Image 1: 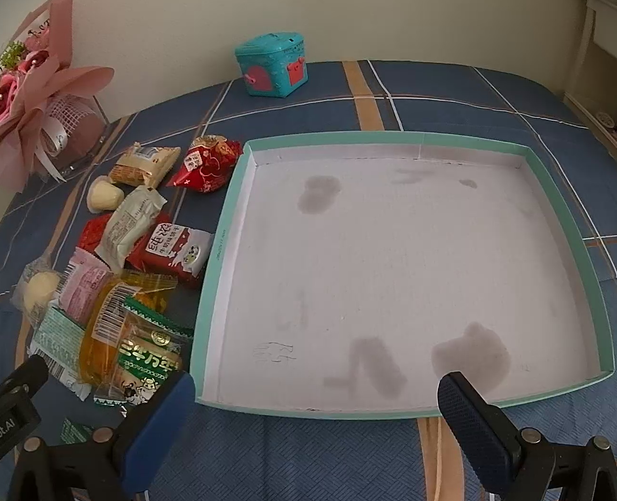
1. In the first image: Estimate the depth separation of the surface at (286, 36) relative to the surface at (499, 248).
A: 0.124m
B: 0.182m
A
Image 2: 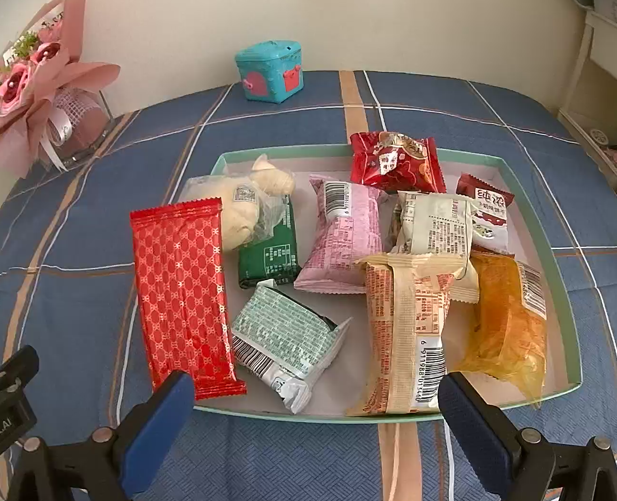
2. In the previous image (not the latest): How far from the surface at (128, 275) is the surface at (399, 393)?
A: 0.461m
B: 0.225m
B
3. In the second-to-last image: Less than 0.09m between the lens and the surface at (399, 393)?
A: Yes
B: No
B
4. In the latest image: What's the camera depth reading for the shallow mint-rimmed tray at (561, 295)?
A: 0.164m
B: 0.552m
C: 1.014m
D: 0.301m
A
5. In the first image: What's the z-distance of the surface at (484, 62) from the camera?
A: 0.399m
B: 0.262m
A
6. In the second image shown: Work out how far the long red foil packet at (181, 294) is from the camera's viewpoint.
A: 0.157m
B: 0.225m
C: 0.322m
A
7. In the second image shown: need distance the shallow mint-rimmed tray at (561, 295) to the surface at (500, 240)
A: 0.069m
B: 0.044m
A
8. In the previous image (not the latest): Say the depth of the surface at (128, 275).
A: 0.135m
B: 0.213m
B
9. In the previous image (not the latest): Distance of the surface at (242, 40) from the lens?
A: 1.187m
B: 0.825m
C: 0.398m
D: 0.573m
C
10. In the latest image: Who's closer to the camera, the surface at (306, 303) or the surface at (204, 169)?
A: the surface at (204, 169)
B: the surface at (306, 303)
B
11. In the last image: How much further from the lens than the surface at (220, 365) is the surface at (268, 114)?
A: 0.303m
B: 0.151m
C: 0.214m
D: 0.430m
C
